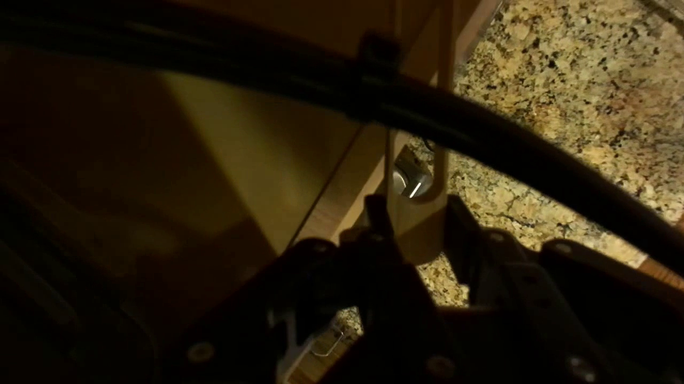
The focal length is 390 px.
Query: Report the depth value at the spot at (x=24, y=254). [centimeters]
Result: roughly 25.4 centimeters
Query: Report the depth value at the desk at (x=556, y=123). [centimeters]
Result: roughly 64.8 centimeters
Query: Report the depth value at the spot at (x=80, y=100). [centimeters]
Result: roughly 25.0 centimeters
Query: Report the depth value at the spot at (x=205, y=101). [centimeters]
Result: roughly 23.7 centimeters
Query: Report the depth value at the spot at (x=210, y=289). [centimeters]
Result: roughly 25.6 centimeters
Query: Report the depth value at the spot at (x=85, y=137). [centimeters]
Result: roughly 25.5 centimeters
